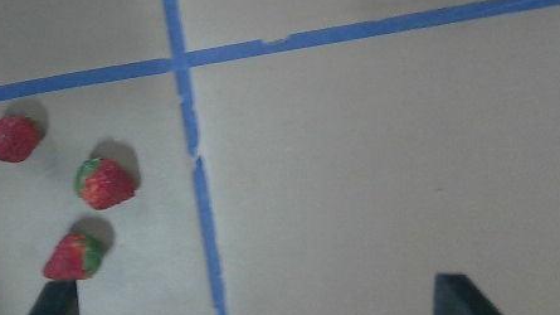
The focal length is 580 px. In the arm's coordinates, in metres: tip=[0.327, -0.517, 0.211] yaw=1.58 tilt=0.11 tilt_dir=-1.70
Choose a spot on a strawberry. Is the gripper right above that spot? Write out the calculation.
Strawberry: at (103, 184)
Where the gripper would land: (266, 139)
Offset right in the image ≈ -0.101 m
Offset up in the image ≈ -0.023 m
Image right, in the arm's axes = (cos(yaw), sin(yaw)) = (cos(1.58), sin(1.58)) = (-0.009, 1.000)
Image up, in the arm's axes = (-sin(yaw), cos(yaw)) = (-1.000, -0.009)
Move = offset right × image right + offset up × image up = -0.101 × (-0.009, 1.000) + (-0.023) × (-1.000, -0.009) = (0.024, -0.101) m
Target = tip + move = (0.327, -0.517) + (0.024, -0.101) = (0.351, -0.618) m
Distance to move = √(0.024² + (-0.101)²) = 0.104 m
Lined up (within 0.02 m)? 0.104 ≥ 0.02, so no
